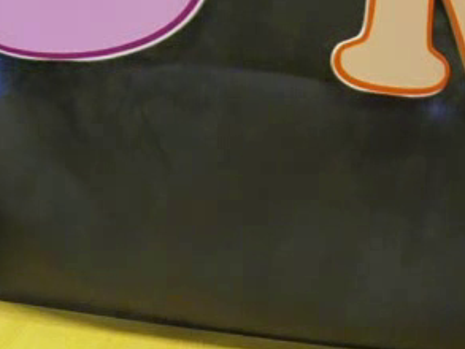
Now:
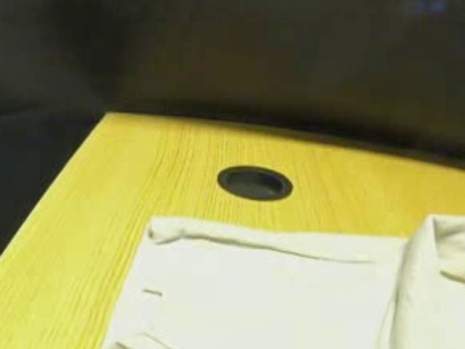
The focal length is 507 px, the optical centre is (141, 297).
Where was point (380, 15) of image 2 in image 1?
[149, 226]
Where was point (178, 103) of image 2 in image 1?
[22, 297]
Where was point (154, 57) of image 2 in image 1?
[0, 264]
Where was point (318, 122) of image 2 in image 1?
[123, 311]
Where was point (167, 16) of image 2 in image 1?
[1, 236]
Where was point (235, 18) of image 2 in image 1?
[45, 237]
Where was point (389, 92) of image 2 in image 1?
[173, 286]
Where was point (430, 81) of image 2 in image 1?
[208, 274]
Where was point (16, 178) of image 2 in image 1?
out of view
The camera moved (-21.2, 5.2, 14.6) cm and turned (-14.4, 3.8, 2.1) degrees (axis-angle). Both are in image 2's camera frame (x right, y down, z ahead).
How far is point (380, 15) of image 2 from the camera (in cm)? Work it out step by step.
Match in image 1: (149, 226)
Lens distortion: too large to triangulate
Depth: about 30.3 cm
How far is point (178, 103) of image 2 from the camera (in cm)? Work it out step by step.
Match in image 1: (22, 297)
Lens distortion: too large to triangulate
Depth: about 40.8 cm
